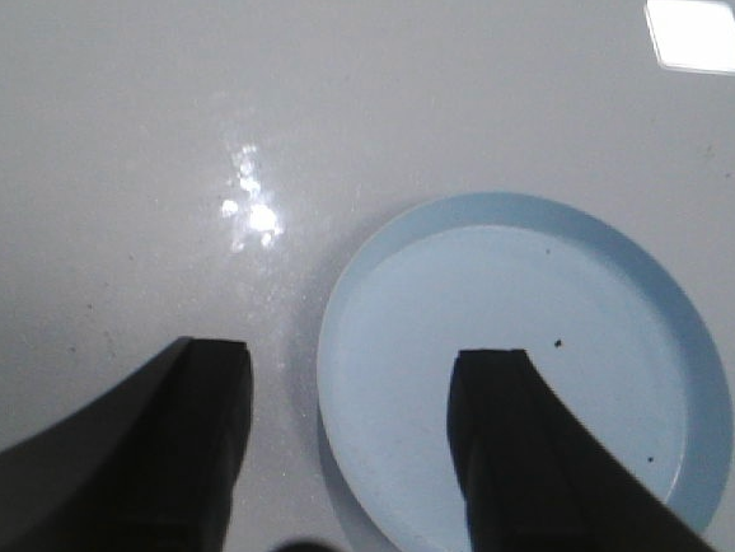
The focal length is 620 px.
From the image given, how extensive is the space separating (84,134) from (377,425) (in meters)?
0.217

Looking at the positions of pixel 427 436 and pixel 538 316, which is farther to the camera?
pixel 538 316

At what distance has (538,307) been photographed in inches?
12.54

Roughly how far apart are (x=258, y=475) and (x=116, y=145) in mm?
188

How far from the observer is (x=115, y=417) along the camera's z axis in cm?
8.6

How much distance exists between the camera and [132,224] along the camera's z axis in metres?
0.312

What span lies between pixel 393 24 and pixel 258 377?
0.241 m

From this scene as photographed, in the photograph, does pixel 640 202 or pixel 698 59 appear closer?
pixel 640 202

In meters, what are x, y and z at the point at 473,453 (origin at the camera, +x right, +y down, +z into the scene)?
(0.016, 0.026, 0.095)

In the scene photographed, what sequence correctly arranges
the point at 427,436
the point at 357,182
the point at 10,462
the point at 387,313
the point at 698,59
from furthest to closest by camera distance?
the point at 698,59 > the point at 357,182 > the point at 387,313 > the point at 427,436 > the point at 10,462

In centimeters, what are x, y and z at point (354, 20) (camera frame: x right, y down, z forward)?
(-0.8, -16.2, 39.0)

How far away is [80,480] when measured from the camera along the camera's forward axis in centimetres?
7.2

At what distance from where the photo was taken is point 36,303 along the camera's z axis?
29.1 cm

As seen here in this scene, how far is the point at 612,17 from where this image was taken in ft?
1.364

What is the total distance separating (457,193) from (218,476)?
0.852ft

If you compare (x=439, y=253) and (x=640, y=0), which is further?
(x=640, y=0)

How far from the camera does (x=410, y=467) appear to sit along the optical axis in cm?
27.8

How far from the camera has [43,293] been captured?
29.3 cm

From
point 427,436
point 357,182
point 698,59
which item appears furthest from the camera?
point 698,59

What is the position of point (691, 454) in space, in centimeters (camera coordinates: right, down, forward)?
(14.9, 8.2, 29.5)

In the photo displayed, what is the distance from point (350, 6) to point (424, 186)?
14.2 centimetres

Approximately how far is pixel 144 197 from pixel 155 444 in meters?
0.255

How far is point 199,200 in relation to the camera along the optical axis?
32.2 centimetres
